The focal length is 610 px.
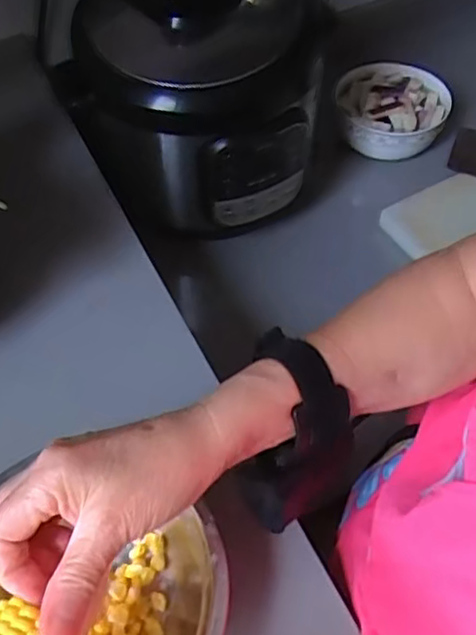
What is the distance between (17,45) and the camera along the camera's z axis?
727 millimetres

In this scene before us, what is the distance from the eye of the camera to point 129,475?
28.3cm

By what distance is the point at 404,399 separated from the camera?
37.1cm

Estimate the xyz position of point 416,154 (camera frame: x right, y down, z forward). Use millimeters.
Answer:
(239, -219, 821)

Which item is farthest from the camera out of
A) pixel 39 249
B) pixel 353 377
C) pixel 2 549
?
pixel 39 249

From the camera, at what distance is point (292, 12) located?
700mm

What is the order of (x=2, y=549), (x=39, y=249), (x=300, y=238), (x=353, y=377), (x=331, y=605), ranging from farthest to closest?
(x=300, y=238)
(x=39, y=249)
(x=331, y=605)
(x=353, y=377)
(x=2, y=549)

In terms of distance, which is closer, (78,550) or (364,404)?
(78,550)

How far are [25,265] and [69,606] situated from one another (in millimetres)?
474

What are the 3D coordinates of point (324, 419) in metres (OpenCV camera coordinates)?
(0.047, 0.055, 0.344)

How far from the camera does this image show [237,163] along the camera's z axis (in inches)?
24.66

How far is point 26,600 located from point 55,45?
2.237 ft

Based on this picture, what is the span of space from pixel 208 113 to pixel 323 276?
10.69 inches

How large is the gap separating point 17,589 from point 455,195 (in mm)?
675

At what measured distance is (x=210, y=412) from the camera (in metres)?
0.31

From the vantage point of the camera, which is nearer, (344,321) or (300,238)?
(344,321)

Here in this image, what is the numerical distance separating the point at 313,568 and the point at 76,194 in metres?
0.42

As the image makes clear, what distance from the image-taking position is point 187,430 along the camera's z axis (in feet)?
0.98

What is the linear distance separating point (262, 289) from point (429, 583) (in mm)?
501

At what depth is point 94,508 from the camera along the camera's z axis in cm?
27.8

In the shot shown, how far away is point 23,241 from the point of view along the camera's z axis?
68.1 cm

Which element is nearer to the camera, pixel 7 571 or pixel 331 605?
pixel 7 571

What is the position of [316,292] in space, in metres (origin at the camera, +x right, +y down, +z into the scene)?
(0.097, -0.032, 0.773)
